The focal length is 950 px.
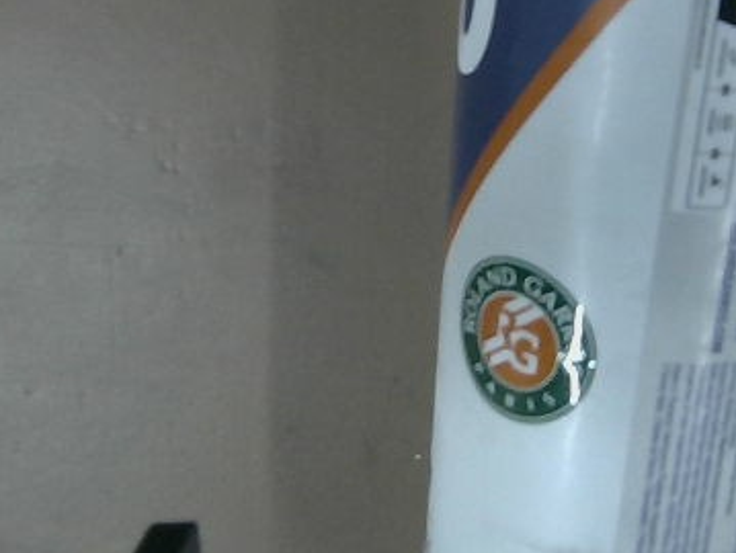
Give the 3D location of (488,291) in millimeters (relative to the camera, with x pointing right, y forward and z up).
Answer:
(22, 172, -3)

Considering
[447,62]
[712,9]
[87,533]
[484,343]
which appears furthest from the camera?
[87,533]

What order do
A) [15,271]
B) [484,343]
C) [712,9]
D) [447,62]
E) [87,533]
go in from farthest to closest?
[87,533]
[15,271]
[447,62]
[484,343]
[712,9]

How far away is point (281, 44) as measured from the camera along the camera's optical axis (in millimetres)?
221

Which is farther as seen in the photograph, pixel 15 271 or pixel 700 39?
pixel 15 271

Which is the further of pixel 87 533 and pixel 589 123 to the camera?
pixel 87 533

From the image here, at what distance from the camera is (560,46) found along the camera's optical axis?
15.2 cm

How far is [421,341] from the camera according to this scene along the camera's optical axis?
0.803ft

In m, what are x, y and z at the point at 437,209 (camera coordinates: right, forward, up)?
(0.017, 0.232, 0.016)

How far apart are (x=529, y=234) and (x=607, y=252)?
0.55 inches

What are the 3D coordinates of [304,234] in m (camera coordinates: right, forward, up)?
(-0.016, 0.237, 0.011)

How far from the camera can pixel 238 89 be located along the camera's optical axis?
8.87 inches

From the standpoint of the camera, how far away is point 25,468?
0.27m

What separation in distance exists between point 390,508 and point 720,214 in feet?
0.47

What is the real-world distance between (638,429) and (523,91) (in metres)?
0.06

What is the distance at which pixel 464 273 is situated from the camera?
17.7cm

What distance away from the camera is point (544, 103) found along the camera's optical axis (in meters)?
0.16

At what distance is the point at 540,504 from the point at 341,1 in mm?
118

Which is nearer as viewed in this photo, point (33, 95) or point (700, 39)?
point (700, 39)

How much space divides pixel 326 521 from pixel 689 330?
0.452ft

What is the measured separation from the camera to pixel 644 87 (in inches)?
5.80

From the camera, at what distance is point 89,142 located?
0.23 m

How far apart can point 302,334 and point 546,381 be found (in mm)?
92
